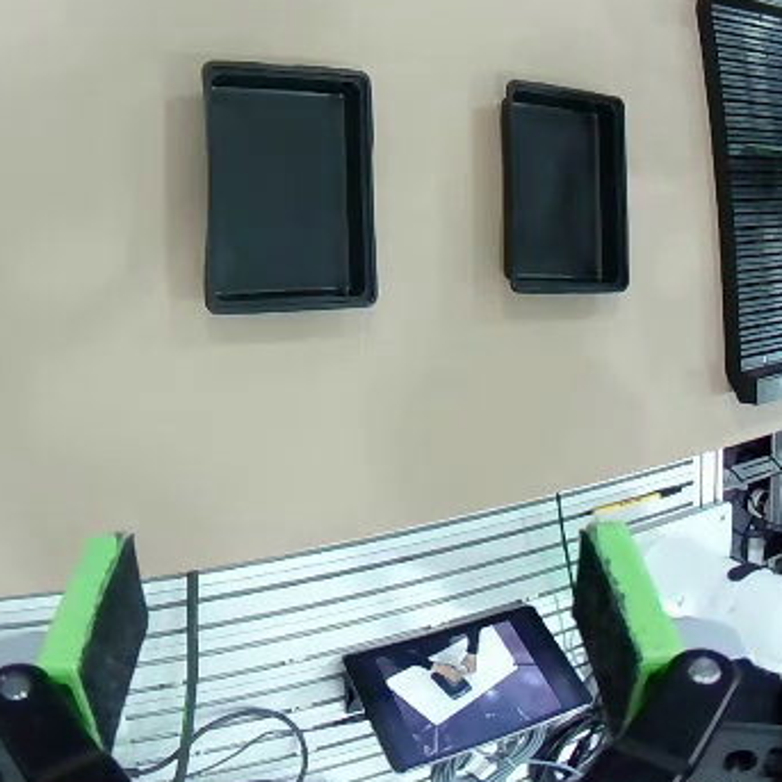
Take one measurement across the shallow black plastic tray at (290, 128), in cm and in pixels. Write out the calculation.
Physical size ≈ 12.7 cm
Edges: (211, 188), (371, 186)
Size in the image = √((371 − 211)² + (188 − 186)²) = 160 px
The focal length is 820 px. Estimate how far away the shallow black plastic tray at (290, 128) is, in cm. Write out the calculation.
Distance from the camera = focal length × physical size / size in the image = 820 × 12.7 / 160 = 65.1 cm
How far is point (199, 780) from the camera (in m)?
0.772
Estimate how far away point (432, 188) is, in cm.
70.6
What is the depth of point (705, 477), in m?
1.037
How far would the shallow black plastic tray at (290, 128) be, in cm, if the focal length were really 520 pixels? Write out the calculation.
Distance from the camera = focal length × physical size / size in the image = 520 × 12.7 / 160 = 41.3 cm
